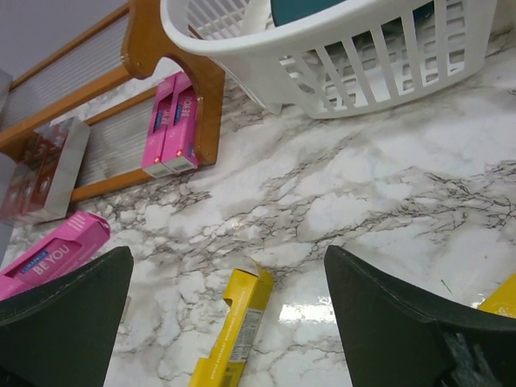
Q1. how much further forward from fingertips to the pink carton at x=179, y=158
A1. 252 mm

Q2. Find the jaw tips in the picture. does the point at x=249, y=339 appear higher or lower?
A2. lower

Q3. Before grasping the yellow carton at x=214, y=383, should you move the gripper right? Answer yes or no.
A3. no

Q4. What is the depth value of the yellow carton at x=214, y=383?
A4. 320 mm

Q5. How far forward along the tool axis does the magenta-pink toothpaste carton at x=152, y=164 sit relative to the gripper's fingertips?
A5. 262 mm

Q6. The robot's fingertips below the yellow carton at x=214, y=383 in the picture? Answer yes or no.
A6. no

